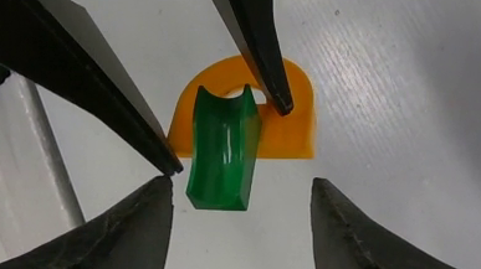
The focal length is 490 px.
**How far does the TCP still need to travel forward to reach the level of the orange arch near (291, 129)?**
1.6 cm

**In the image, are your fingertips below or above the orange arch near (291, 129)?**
below

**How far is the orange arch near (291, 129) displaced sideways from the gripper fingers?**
right 1.6 cm

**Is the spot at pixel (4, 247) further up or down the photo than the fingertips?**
down

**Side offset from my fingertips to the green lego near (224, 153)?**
left 0.4 cm

